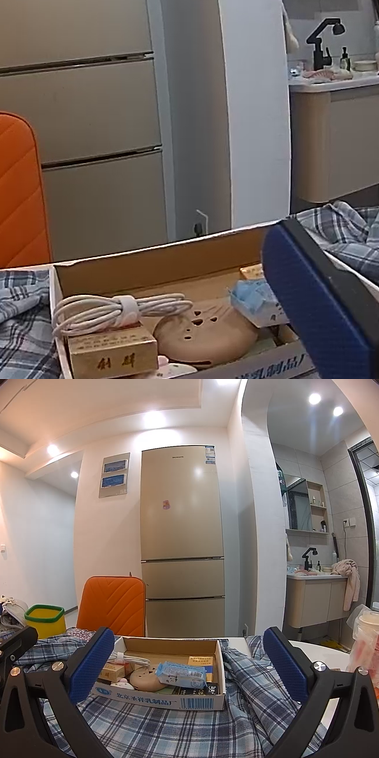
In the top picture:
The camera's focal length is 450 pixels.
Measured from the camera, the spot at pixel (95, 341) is twenty-nine centimetres away.
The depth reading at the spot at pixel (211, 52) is one hundred thirty-five centimetres.
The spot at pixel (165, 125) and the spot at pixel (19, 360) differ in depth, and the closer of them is the spot at pixel (19, 360).
